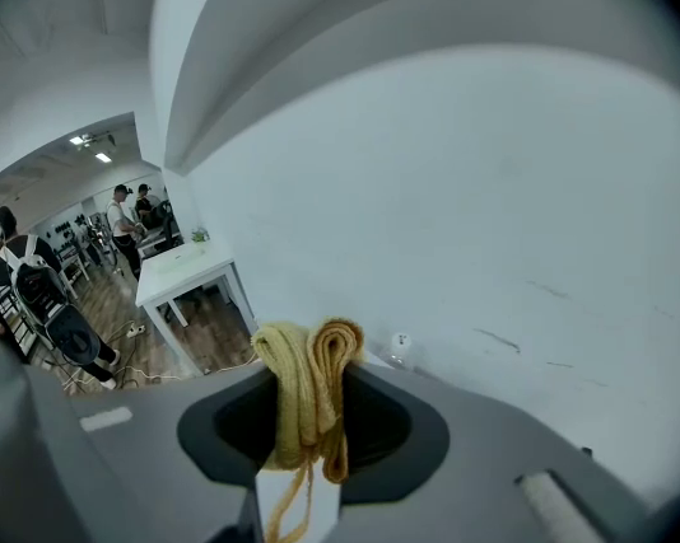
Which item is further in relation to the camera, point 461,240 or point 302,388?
point 461,240

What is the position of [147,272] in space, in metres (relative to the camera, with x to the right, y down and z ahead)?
(-1.354, 0.014, 0.972)

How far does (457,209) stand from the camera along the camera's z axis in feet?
0.709

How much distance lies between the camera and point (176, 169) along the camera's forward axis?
132.3 centimetres

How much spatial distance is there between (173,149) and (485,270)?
1546mm

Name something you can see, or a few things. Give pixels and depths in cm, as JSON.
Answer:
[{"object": "cloth", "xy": [306, 387], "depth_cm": 8.0}]

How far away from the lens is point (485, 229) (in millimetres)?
202

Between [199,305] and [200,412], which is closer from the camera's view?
[200,412]

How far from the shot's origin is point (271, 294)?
2.605 feet

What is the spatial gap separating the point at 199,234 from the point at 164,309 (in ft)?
4.015

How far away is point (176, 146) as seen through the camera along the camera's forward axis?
783 millimetres

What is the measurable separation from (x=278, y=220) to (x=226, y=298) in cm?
175.4

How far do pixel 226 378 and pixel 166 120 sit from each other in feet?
3.332

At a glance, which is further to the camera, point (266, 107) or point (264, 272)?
point (264, 272)

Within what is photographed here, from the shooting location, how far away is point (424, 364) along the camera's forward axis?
0.351 metres

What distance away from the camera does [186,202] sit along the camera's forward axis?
1.522 meters

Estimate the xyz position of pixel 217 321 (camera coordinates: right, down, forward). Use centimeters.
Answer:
(-119.1, 49.6, 162.3)

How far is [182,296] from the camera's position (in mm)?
1924
